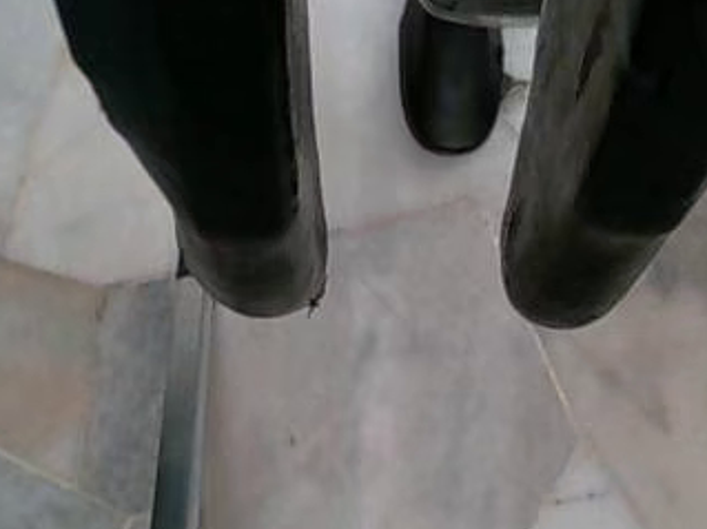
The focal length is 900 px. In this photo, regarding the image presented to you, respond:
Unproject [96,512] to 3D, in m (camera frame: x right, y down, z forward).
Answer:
(-0.185, 0.179, 0.642)

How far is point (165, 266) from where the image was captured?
656mm

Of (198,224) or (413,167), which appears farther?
(413,167)

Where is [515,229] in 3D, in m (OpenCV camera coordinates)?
(0.018, -0.004, 0.097)

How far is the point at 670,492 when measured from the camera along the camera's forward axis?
64.1cm

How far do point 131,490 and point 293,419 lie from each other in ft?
0.416

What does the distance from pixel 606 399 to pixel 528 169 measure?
23.17 inches

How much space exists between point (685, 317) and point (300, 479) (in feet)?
1.005

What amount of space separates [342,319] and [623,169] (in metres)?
0.587

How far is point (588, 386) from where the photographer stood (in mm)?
648

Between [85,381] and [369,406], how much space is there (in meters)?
0.205

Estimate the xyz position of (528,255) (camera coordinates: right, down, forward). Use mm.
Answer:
(18, -1, 92)

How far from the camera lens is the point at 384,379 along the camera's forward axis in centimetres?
65.2

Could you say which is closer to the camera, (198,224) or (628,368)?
(198,224)

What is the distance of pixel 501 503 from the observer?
64.4 cm

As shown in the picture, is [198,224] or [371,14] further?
[371,14]

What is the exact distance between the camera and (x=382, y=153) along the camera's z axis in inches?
26.00

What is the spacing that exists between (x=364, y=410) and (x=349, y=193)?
0.519 ft

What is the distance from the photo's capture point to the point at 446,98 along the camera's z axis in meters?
0.635

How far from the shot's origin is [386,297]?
65.5 centimetres

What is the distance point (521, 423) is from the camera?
64.8 centimetres
